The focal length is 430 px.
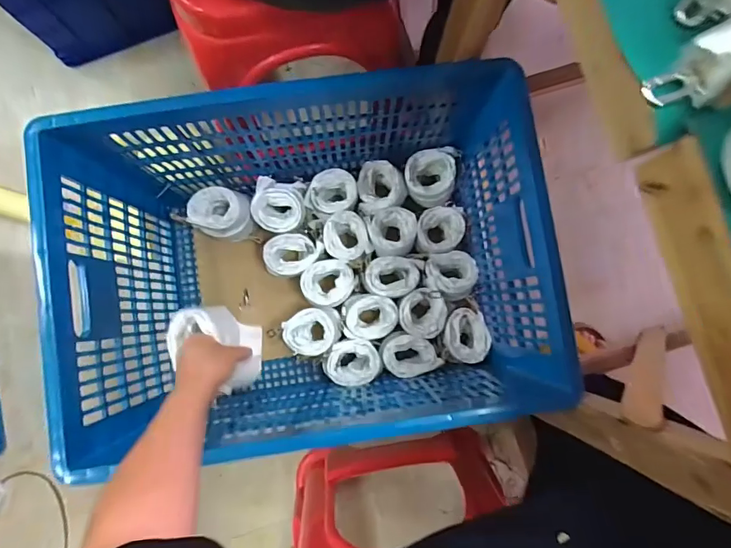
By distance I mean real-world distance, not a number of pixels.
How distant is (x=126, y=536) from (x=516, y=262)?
586 mm

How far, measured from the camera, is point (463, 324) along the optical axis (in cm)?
87.5

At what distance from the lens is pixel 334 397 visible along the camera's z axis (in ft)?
2.476

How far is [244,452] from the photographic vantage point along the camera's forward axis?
0.535 m

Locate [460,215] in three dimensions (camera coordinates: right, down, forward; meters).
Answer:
(0.193, -0.119, 0.865)

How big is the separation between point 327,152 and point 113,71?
0.622 m

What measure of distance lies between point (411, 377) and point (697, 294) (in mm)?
580

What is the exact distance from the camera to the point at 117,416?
62.9 cm

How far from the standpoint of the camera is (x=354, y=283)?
90.1 centimetres

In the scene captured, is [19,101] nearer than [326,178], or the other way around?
[326,178]

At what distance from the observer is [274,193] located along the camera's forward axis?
0.835 m

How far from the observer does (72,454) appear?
54.0cm

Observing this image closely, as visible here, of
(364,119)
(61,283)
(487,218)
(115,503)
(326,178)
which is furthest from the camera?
(326,178)

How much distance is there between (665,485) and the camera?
40.4 centimetres

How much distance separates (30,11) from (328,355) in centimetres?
90.0

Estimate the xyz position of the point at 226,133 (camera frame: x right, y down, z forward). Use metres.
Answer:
(-0.217, -0.219, 0.664)

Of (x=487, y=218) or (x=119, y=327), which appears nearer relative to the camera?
(x=119, y=327)

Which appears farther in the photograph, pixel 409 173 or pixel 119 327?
pixel 409 173

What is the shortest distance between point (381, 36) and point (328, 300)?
46.1cm

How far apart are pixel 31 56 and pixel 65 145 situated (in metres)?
0.601

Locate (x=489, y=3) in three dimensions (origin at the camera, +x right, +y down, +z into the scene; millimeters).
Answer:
(140, -305, 482)

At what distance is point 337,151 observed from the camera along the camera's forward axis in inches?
31.33

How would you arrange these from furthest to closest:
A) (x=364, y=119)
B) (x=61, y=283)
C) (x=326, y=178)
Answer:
(x=326, y=178), (x=364, y=119), (x=61, y=283)
